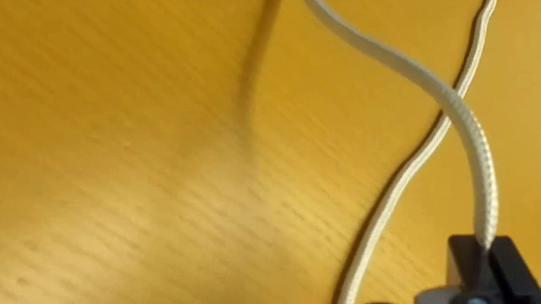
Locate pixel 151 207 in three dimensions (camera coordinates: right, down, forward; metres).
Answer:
(-0.035, 0.017, 0.193)

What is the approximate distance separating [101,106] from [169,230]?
42 mm

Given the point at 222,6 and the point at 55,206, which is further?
the point at 222,6

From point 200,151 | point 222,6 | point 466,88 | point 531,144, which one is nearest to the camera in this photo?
point 200,151

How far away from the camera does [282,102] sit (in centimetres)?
24.1

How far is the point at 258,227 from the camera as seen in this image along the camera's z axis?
0.706ft

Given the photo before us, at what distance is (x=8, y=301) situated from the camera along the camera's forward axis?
16.2 cm

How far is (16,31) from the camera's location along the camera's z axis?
18.6 cm

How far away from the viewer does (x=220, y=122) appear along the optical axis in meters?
0.219

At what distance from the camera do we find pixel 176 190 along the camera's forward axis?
0.657ft

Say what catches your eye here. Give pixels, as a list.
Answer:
- rope [401,63]

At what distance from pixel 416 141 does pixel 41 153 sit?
0.171 meters

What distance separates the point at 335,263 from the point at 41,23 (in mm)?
125

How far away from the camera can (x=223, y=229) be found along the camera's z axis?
206 mm

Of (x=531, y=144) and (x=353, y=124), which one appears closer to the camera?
(x=353, y=124)

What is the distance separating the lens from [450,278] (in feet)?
0.482

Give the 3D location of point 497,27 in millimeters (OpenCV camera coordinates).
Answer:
(144, -80, 383)

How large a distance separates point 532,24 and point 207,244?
32.2 cm
